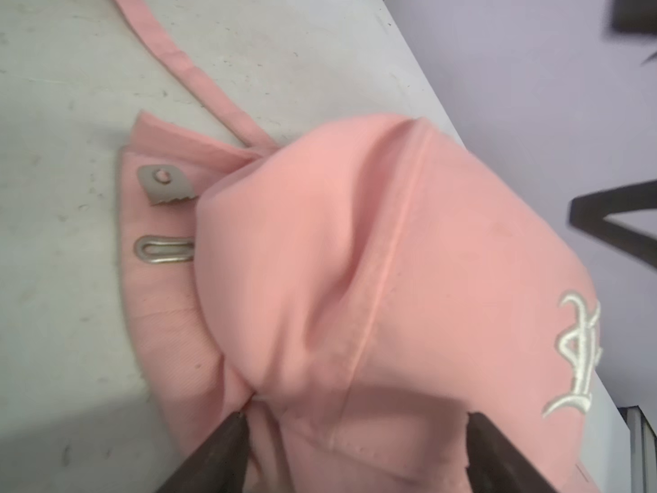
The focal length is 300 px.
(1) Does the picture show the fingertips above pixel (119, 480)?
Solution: Yes
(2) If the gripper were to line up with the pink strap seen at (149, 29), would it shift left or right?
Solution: Left
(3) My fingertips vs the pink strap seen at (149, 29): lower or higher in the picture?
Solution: Lower
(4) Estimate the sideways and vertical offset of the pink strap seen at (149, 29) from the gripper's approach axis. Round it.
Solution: 11 centimetres to the left and 12 centimetres up
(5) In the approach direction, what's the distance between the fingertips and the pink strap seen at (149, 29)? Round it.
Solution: 13 centimetres
